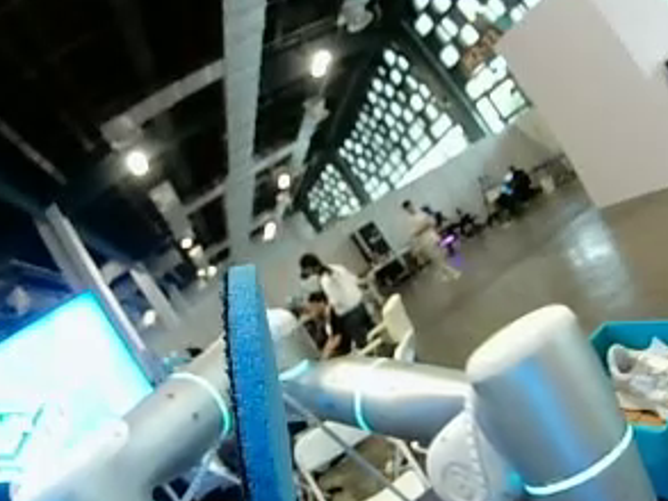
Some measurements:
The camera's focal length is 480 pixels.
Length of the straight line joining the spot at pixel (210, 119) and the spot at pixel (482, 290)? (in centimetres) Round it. 464 centimeters or so.
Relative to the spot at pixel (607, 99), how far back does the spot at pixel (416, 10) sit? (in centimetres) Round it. That's about 242 centimeters.
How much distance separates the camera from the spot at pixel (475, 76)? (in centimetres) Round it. Around 704 centimeters.
